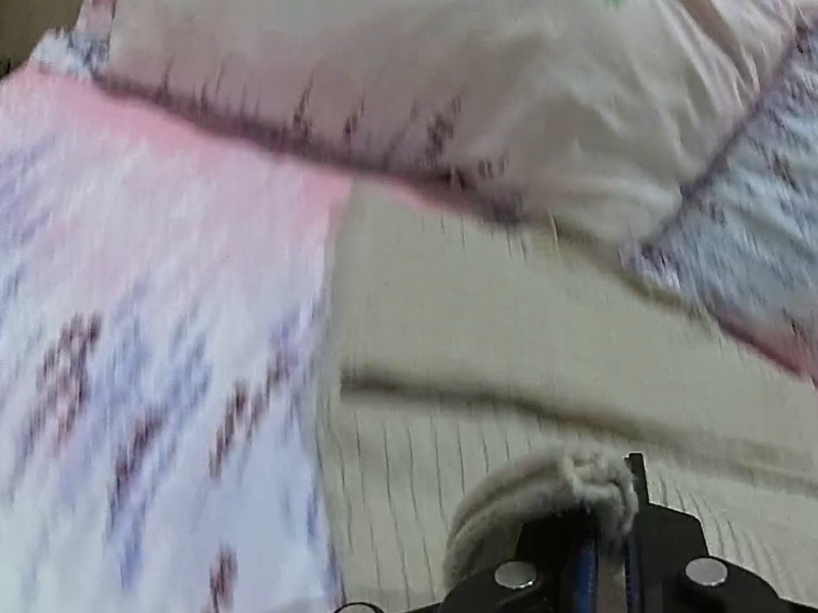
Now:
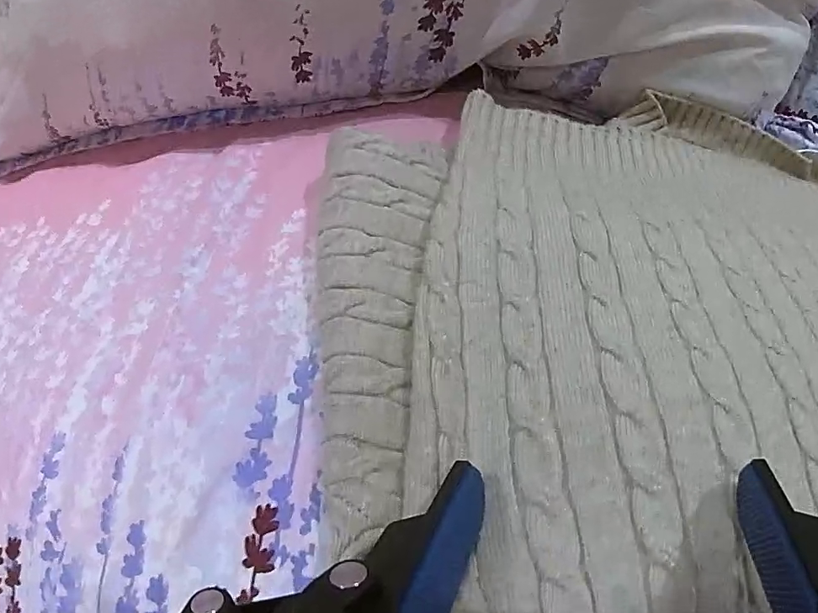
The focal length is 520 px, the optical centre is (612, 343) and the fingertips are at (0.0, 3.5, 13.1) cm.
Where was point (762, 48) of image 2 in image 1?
[634, 205]
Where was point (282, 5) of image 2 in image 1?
[354, 86]
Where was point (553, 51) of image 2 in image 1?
[500, 174]
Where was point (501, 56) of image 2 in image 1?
[467, 169]
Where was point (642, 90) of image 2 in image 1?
[546, 212]
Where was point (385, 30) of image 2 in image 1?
[406, 128]
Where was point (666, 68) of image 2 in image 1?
[565, 203]
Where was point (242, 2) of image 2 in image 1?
[332, 74]
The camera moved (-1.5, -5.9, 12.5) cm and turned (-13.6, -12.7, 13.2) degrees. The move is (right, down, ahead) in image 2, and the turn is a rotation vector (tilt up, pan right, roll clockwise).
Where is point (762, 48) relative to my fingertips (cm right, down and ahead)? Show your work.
Same point in image 1: (634, 205)
Lens distortion: too large to triangulate
Depth by eye ≈ 24.4 cm
Right of the camera ≈ 8.3 cm
Down from the camera ≈ -16.3 cm
Offset = (right, down, depth) - fingertips = (8.3, -16.3, 24.4) - (0.0, 3.5, 13.1) = (8.3, -19.8, 11.3) cm
Between the fingers? no
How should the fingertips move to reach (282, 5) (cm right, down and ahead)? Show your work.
Same point in image 1: (354, 86)
Lens distortion: too large to triangulate
Depth by eye ≈ 14.3 cm
Right of the camera ≈ -13.2 cm
Down from the camera ≈ -13.6 cm
Offset = (right, down, depth) - fingertips = (-13.2, -13.6, 14.3) - (0.0, 3.5, 13.1) = (-13.2, -17.1, 1.2) cm
Between the fingers? no
